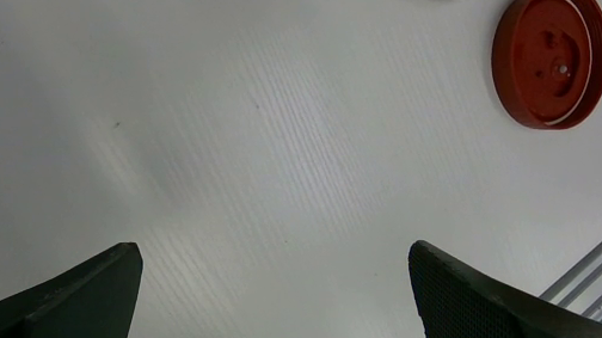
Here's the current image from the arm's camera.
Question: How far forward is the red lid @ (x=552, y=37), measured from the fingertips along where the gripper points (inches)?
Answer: 10.5 in

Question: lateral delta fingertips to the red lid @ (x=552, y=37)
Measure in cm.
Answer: 23.3 cm to the right

